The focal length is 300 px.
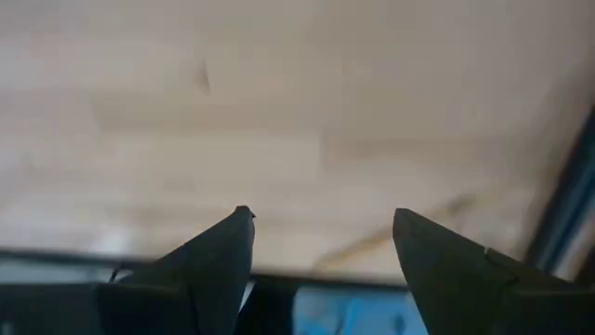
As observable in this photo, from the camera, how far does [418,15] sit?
0.208 meters

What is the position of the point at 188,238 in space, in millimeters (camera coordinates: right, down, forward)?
(-135, 90, 374)

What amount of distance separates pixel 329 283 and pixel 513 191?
223mm

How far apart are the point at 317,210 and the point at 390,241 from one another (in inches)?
3.40

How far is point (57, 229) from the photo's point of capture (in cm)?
41.4

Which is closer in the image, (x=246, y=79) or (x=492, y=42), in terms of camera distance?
(x=492, y=42)

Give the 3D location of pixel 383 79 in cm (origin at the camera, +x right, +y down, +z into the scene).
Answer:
(6.9, -6.8, 23.5)

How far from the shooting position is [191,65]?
0.839 feet

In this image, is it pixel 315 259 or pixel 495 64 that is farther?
pixel 315 259

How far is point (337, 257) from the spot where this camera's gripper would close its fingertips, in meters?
0.254

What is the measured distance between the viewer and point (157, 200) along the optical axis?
0.349 metres

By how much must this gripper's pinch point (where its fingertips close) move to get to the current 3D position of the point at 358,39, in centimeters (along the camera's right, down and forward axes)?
(3.6, -11.4, 11.4)

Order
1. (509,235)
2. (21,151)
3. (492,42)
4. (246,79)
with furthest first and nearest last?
1. (21,151)
2. (509,235)
3. (246,79)
4. (492,42)

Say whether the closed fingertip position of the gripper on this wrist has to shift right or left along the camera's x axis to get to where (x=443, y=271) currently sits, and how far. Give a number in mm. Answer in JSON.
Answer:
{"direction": "right", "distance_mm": 24}

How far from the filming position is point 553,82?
0.214 metres

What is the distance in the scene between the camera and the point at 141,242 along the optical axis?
15.55 inches

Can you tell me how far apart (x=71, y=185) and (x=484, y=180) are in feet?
1.492

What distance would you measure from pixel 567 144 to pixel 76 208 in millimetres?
527

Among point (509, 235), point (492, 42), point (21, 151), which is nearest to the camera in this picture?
point (492, 42)

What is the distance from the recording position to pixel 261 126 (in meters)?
0.275

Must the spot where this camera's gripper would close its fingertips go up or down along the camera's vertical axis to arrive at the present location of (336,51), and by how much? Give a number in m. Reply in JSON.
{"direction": "up", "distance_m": 0.107}

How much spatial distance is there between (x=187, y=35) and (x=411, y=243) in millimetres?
238

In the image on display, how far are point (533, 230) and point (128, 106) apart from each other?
0.405m

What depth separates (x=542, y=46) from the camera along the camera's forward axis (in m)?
0.204

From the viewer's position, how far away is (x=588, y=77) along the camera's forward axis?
0.684ft

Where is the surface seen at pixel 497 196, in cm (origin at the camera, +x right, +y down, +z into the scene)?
(18.4, 2.7, 26.9)

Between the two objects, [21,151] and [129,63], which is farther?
[21,151]
